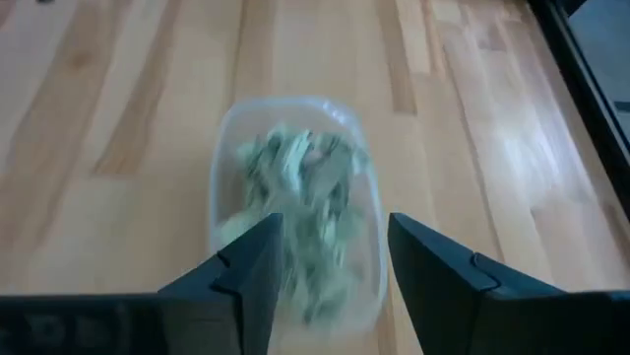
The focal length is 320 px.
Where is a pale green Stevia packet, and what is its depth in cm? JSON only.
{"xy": [302, 164], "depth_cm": 19.2}
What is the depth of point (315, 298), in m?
0.166
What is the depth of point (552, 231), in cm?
25.9
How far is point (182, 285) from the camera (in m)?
0.062
